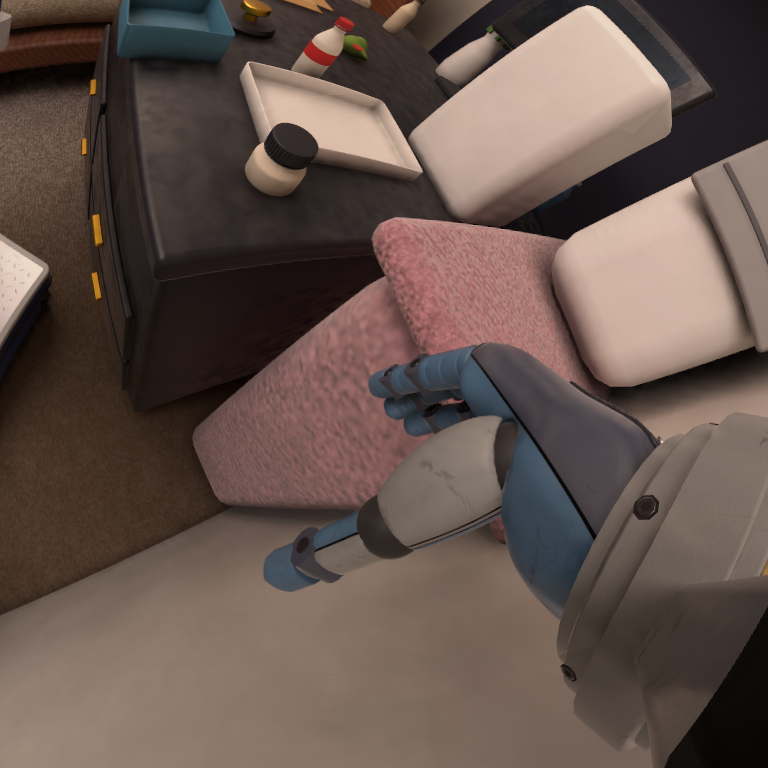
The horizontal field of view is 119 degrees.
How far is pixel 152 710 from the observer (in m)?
0.16

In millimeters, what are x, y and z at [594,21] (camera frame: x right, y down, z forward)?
(317, -546, 295)

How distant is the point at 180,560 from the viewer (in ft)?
1.93

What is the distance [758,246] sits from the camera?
0.662ft

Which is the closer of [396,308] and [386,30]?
[396,308]

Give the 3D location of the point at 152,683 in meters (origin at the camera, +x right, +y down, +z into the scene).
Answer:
(-0.201, 0.260, 0.201)

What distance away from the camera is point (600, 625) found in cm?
3.8

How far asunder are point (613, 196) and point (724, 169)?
1515 mm

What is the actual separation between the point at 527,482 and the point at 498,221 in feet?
2.40

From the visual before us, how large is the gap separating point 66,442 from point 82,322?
1.155ft

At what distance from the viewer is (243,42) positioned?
1.319ft

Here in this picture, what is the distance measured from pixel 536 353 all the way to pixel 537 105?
1.365 feet

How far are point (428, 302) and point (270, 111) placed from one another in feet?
1.27

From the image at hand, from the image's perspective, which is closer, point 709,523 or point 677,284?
point 709,523

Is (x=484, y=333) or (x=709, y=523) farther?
(x=484, y=333)

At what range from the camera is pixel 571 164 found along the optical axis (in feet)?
1.58

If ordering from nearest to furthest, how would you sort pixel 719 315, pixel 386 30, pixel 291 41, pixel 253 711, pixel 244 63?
pixel 253 711 < pixel 719 315 < pixel 244 63 < pixel 291 41 < pixel 386 30

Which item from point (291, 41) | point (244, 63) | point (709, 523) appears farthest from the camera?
point (291, 41)

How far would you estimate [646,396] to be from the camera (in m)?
0.42

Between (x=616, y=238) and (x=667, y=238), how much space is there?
0.06 metres

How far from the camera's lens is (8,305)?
1.813 feet

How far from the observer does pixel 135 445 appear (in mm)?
859

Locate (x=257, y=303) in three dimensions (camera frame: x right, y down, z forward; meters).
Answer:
(-0.195, -0.124, 0.538)
